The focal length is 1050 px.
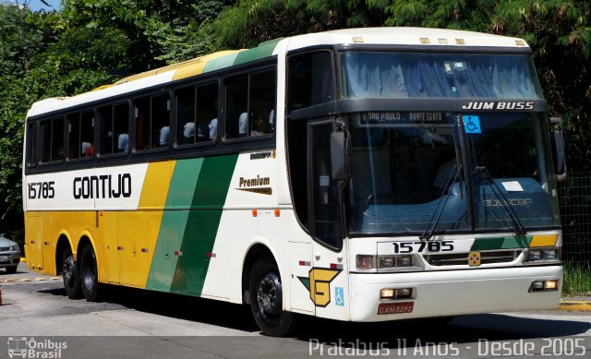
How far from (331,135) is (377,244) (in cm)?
125

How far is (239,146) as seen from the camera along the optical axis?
13.2 metres

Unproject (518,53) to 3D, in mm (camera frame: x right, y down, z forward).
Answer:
(2575, -1450, 12117)

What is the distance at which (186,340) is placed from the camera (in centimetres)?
1259

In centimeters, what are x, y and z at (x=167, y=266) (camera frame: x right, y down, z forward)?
(-186, 127, 1530)

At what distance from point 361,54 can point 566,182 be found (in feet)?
25.0

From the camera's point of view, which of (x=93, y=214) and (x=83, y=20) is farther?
(x=83, y=20)

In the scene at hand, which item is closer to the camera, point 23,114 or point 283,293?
point 283,293

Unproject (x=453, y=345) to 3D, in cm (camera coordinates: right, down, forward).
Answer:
(174, 183, 1154)

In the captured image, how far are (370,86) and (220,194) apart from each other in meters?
3.19

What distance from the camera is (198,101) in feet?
47.4

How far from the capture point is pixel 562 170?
1202cm

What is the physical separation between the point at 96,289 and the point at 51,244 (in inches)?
84.6

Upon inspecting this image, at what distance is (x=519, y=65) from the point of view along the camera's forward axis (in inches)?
476

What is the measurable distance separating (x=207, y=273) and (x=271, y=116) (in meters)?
2.75

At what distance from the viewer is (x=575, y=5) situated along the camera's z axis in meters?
17.9

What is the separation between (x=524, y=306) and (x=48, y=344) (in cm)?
552

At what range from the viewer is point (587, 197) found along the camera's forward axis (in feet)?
57.6

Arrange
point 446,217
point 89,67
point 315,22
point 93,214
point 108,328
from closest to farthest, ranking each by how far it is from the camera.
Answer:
1. point 446,217
2. point 108,328
3. point 93,214
4. point 315,22
5. point 89,67

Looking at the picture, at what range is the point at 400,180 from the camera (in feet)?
36.4

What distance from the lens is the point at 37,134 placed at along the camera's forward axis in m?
20.4

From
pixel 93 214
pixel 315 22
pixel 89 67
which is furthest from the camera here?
pixel 89 67

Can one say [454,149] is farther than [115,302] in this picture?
No
